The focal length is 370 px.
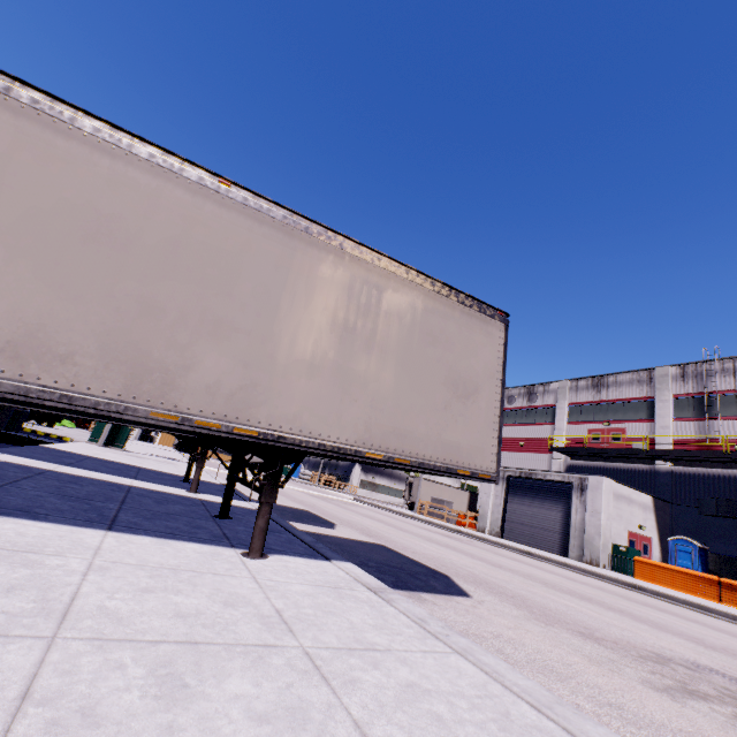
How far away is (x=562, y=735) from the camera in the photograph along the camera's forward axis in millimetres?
1961

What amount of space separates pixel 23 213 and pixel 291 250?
8.14ft

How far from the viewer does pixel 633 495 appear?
22.9 metres

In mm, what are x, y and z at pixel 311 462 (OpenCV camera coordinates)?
(-12095, 19913, 78188)

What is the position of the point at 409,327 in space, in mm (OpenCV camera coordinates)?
(585, -585, 5273)

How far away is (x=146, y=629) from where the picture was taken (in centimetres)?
197

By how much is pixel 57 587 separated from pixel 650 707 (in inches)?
193

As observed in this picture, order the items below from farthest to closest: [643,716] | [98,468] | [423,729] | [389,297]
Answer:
[98,468]
[389,297]
[643,716]
[423,729]

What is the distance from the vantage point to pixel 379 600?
3572mm

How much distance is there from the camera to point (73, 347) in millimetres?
3326

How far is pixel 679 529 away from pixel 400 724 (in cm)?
3132

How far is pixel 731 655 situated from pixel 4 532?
35.7 ft

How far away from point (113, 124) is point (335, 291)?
2836mm

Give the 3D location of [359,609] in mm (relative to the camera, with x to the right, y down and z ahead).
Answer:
(-74, 2066, 3156)

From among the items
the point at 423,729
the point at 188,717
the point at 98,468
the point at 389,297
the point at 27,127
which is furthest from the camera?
the point at 98,468

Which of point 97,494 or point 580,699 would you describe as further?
point 97,494

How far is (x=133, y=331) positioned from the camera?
3.58 metres

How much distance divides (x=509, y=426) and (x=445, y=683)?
39325 mm

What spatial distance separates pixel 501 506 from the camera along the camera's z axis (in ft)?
87.4

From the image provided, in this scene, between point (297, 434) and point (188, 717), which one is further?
point (297, 434)

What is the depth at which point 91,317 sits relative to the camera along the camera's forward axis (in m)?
3.43

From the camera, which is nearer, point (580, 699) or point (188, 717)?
point (188, 717)

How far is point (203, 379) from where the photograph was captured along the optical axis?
382 cm
